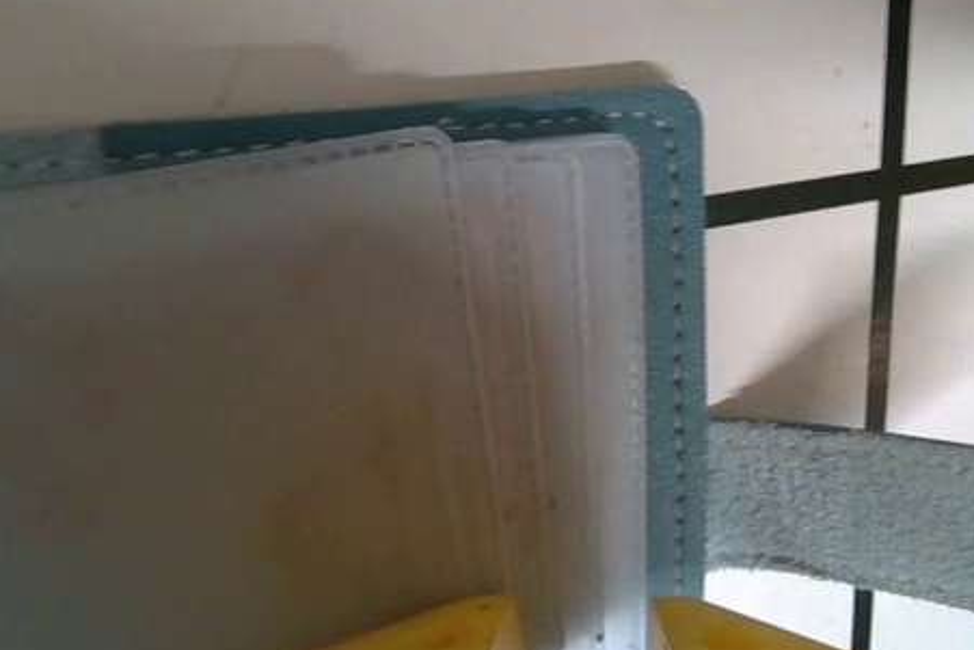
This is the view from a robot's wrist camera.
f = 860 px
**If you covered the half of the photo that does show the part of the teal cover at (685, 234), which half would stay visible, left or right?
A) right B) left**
B

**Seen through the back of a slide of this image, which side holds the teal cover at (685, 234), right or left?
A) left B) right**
A

